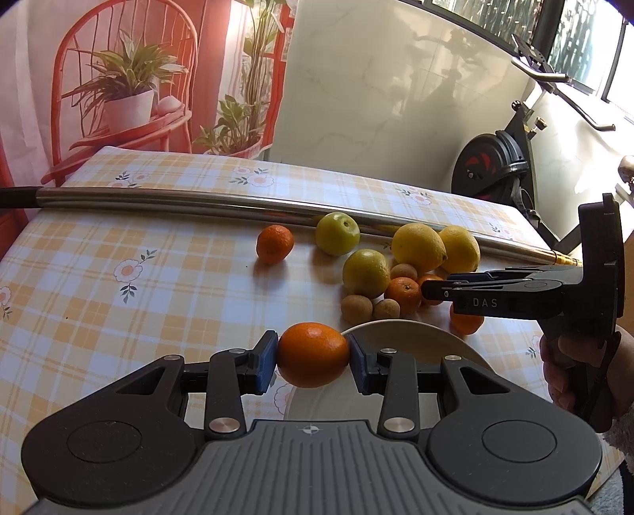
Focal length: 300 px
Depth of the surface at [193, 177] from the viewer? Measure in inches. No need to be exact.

approximately 15 in

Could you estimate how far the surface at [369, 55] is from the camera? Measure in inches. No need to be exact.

approximately 42 in

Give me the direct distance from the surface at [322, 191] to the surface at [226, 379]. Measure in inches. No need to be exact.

approximately 15 in

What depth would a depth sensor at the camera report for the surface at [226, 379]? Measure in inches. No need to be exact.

approximately 3 in

